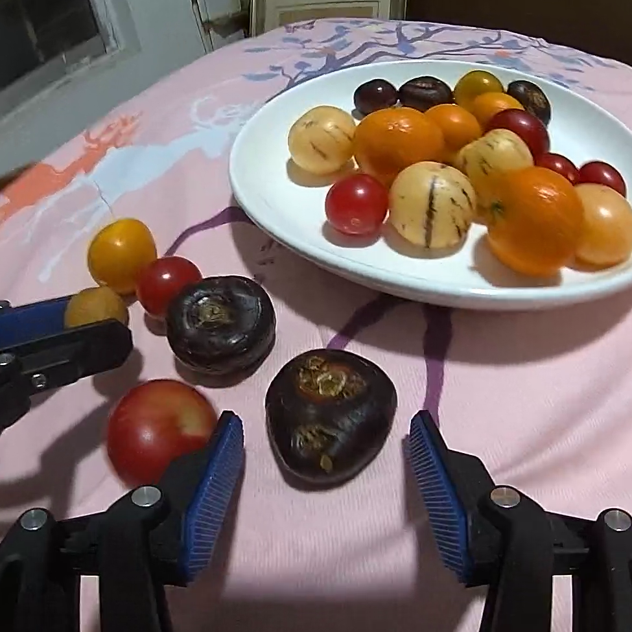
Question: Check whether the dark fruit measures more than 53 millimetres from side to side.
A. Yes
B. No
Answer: B

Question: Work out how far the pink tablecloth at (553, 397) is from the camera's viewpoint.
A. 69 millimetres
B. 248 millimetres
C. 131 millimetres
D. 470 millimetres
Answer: C

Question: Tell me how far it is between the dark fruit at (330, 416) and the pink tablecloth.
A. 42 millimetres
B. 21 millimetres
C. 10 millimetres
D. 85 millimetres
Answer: D

